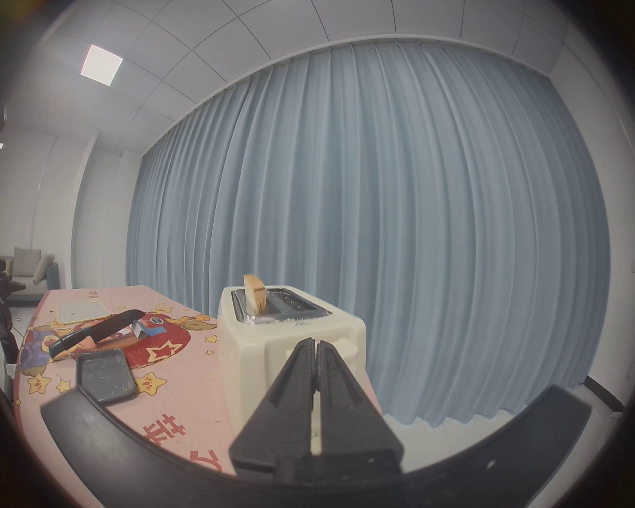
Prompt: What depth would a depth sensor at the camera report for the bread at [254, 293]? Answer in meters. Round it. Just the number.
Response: 0.16

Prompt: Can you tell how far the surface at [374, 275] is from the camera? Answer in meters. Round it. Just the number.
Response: 0.82

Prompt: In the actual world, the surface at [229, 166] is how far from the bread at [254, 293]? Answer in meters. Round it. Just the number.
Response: 1.36

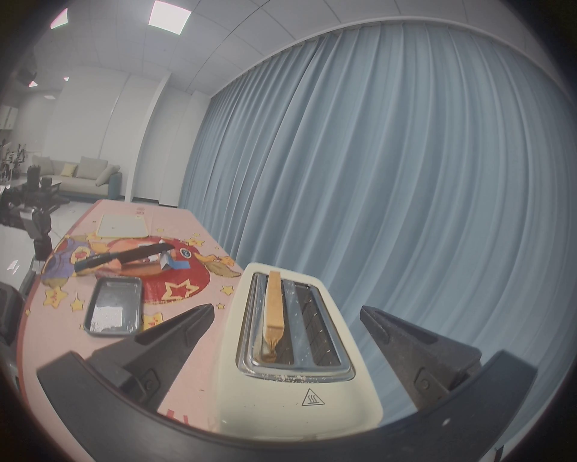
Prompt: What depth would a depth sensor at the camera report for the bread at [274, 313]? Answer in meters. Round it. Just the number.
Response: 0.11

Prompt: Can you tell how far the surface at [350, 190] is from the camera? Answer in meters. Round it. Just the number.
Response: 0.77

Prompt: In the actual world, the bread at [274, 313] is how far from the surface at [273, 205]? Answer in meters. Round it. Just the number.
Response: 1.04

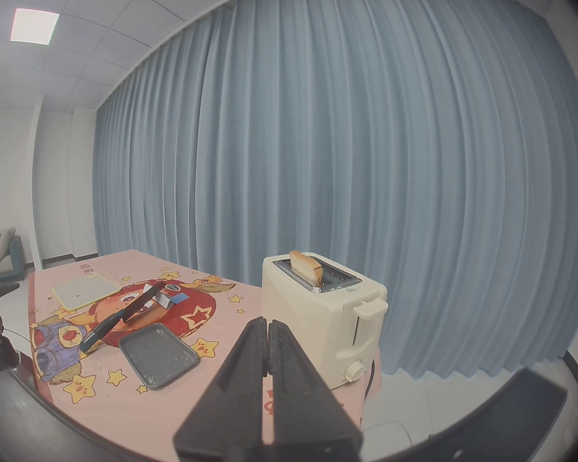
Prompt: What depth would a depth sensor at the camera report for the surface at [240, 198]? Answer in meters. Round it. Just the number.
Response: 1.19

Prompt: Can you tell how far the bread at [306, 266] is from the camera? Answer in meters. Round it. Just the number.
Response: 0.29

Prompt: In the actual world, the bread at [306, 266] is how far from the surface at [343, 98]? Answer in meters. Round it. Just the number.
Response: 0.93

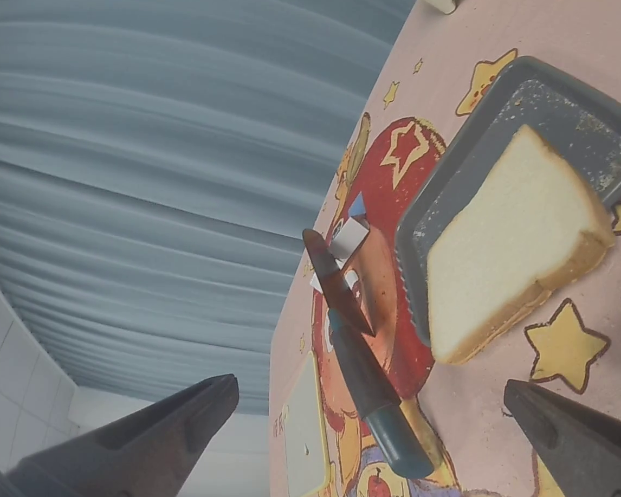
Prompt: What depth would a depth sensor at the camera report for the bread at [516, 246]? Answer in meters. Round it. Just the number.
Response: 0.09

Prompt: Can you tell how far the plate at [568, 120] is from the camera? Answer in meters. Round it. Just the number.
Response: 0.08

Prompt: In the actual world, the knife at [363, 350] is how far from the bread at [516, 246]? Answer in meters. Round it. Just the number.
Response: 0.12

